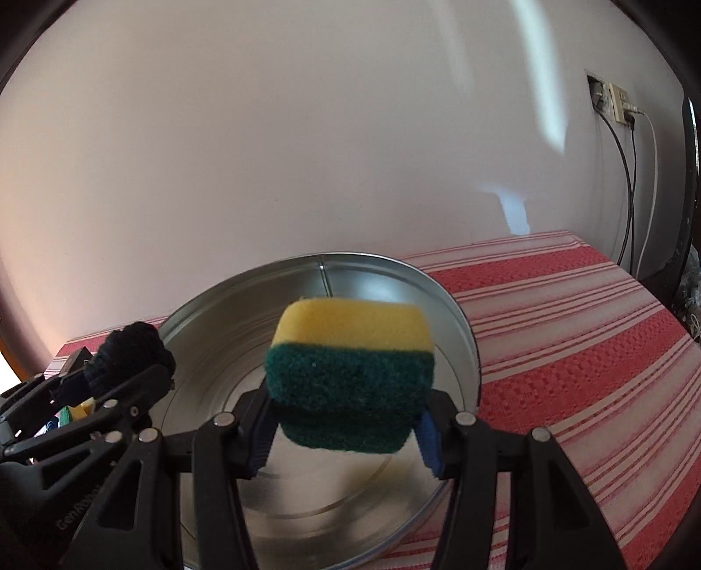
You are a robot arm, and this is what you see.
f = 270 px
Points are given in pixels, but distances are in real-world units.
| Euclidean point (397, 459)–point (288, 109) | 35.7 centimeters |
| point (343, 382) range from camera | 8.5 centimeters |
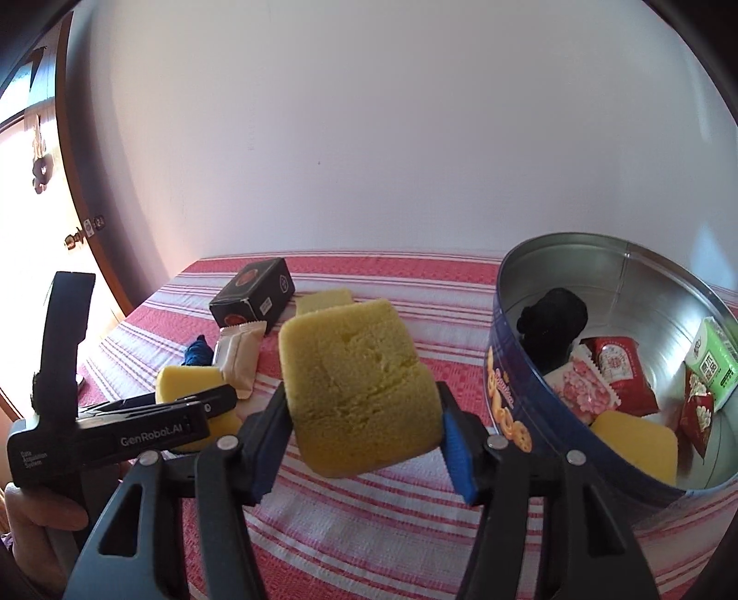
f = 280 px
| Euclidean point (398, 131)–point (339, 185) | 11.5 centimeters |
| point (346, 119) range from camera | 30.1 centimeters |
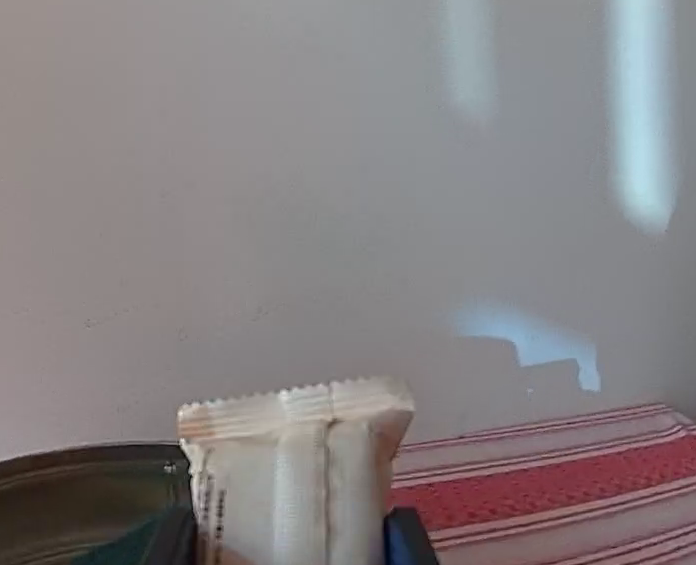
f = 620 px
| Euclidean point (565, 171)–point (366, 406) | 36.4 centimeters |
| point (193, 555) range from camera | 9.4 centimeters |
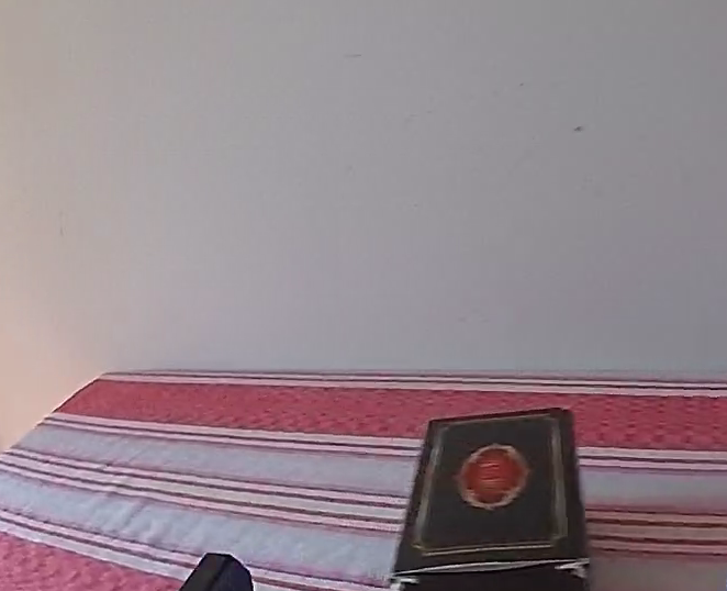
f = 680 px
| Euclidean point (545, 24)–point (695, 156) | 10.1 centimeters |
| point (545, 24) range from camera | 31.3 centimeters |
